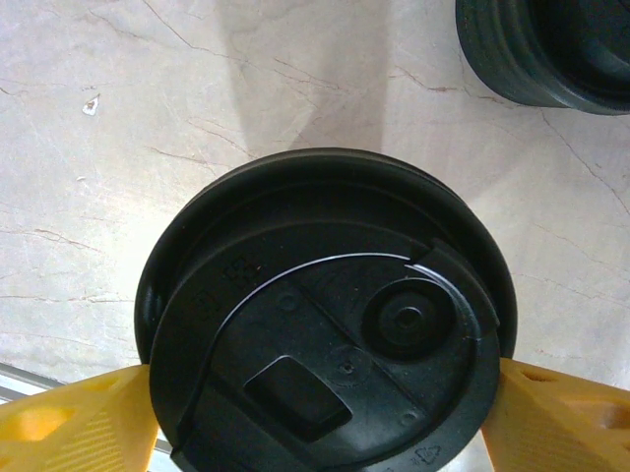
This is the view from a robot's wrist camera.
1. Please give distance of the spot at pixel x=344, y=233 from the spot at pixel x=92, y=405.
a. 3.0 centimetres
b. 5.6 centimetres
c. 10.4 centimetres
b
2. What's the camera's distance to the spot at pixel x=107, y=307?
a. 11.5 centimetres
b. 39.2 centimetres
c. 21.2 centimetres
c
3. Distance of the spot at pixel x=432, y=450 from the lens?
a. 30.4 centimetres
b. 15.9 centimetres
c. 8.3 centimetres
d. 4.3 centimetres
c
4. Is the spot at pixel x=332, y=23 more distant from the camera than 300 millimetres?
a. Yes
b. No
b
